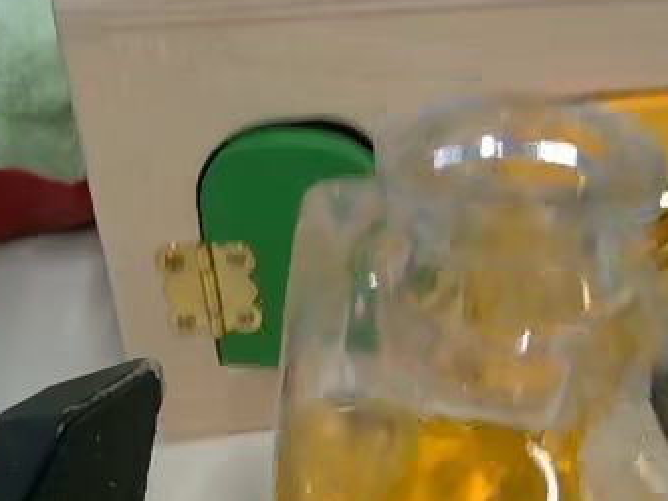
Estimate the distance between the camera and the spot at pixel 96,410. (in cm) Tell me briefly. Maybe 7.8 cm.
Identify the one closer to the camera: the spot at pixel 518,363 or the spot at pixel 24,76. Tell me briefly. The spot at pixel 518,363 is closer to the camera.
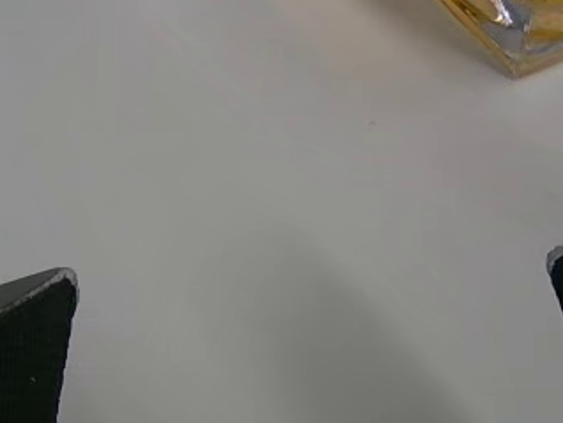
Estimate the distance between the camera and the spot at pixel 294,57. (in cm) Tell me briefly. Maybe 20.9 cm.
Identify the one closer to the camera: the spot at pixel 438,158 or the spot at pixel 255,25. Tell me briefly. The spot at pixel 438,158 is closer to the camera.
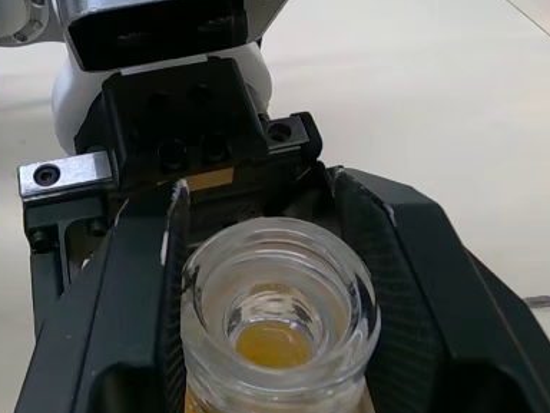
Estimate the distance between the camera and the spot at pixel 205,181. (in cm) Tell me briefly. Maybe 12.8 cm.
